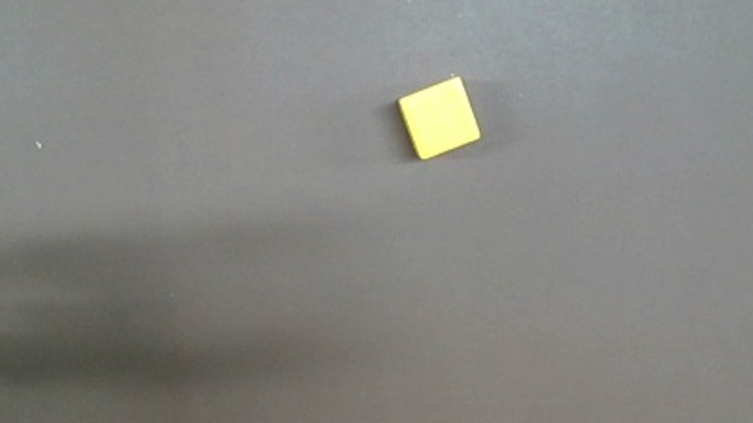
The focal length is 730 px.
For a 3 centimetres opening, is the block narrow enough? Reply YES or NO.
NO
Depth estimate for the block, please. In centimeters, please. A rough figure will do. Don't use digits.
fifty-six centimetres
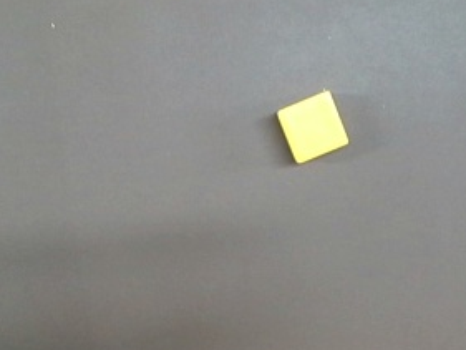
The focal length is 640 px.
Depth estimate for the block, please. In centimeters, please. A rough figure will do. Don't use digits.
fifty-six centimetres
